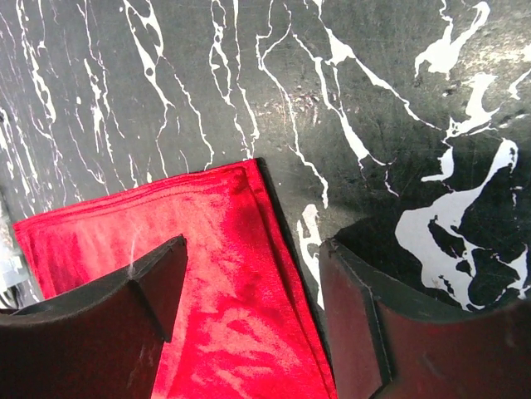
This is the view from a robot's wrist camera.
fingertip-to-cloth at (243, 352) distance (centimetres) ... 9.8
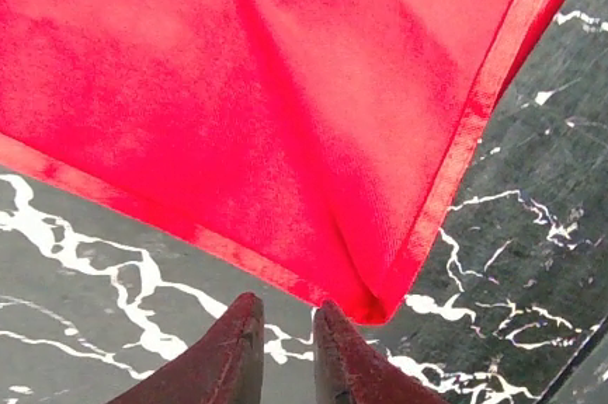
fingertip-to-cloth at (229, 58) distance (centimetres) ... 9.4
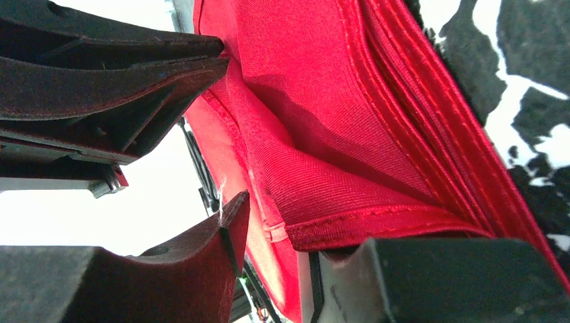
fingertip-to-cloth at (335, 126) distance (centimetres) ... 6.6
